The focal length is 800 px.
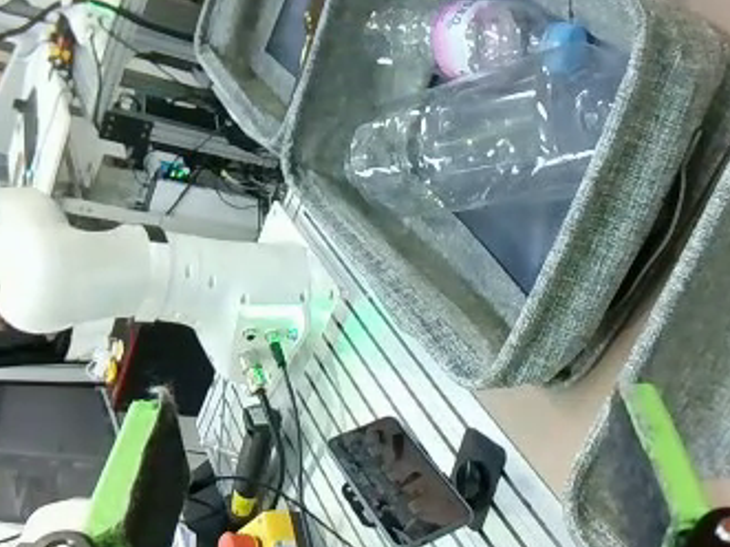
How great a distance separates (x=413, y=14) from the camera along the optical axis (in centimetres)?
58.6

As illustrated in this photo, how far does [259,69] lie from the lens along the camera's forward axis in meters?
0.868

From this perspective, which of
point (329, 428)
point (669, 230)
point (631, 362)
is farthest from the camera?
point (329, 428)

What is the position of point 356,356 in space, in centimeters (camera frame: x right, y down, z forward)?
(-1.0, 9.5, 91.7)

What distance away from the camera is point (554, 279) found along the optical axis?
375 mm

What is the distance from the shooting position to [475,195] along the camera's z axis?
546 mm

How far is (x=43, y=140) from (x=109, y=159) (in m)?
0.234

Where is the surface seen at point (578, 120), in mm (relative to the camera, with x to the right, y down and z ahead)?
(131, -93, 472)

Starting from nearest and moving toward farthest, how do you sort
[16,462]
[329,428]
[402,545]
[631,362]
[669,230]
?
[631,362] → [669,230] → [402,545] → [329,428] → [16,462]

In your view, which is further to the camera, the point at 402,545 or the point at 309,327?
the point at 309,327

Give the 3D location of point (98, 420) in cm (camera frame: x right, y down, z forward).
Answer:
(-128.0, 72.0, 367.8)

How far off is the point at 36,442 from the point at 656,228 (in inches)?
140.91

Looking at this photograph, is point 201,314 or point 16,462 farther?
point 16,462

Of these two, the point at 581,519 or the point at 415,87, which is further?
the point at 415,87

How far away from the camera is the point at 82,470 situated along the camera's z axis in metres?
3.488

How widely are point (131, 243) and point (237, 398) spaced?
27.7 cm

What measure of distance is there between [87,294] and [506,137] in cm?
58.4

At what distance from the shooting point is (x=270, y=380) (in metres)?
1.016

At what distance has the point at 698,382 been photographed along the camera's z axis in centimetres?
35.7

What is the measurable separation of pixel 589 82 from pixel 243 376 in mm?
676

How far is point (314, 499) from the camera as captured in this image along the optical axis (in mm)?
958

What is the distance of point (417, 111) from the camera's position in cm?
59.6

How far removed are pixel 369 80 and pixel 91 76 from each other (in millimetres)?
1886
